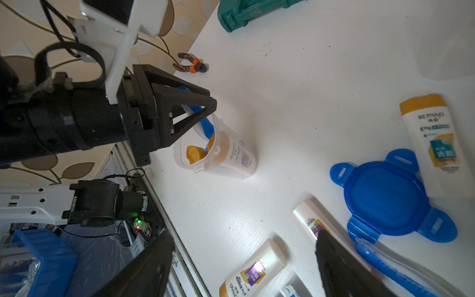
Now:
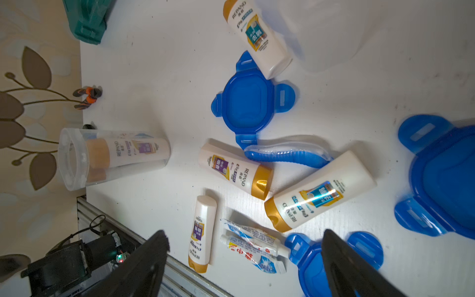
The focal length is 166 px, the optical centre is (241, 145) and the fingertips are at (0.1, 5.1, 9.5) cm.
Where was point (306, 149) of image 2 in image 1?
out of view
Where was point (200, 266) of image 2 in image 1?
out of view
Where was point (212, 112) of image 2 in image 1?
[329, 174]
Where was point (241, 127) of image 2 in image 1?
[363, 214]
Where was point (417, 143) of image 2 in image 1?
out of view
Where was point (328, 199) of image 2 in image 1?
out of view
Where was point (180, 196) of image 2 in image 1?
[239, 218]
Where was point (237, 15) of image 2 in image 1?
[426, 119]
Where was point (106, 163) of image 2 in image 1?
[220, 161]
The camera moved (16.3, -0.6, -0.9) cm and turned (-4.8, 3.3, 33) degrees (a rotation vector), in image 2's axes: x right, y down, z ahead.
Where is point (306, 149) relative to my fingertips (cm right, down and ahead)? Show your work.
In image 1: out of view, so can't triangulate
Depth by eye: about 19.5 cm
Right of the camera = (x - centre x) * depth / focal length = (306 - 241) * 19.5 / 166 = 7.6 cm
Down from the camera = (y - centre y) * depth / focal length = (149 - 145) * 19.5 / 166 = 0.5 cm
From the fingertips = (right, down, depth) - fingertips = (7.6, 0.5, 19.5) - (0.1, 5.1, 9.5) = (7.5, -4.6, 10.0) cm
Would the fingertips close on that exact spot? no
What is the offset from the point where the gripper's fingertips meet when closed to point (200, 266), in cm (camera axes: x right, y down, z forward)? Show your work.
In image 1: out of view, so can't triangulate
Depth by eye: about 28.0 cm
Right of the camera: about -7.0 cm
Down from the camera: about 19.1 cm
From the fingertips = (right, down, depth) - fingertips = (-7.0, 19.1, 28.0) - (0.1, 5.1, 9.5) = (-7.1, 14.0, 18.5) cm
Would the fingertips close on that exact spot? no
